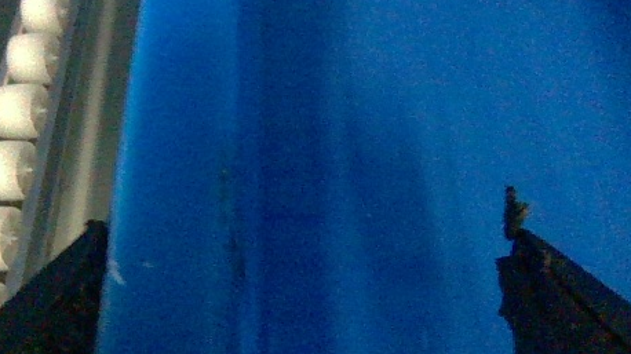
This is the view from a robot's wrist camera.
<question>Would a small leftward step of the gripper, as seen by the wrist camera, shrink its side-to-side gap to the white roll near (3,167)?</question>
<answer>Yes</answer>
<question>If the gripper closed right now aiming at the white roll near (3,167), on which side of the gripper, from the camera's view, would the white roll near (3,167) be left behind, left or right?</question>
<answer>Left</answer>
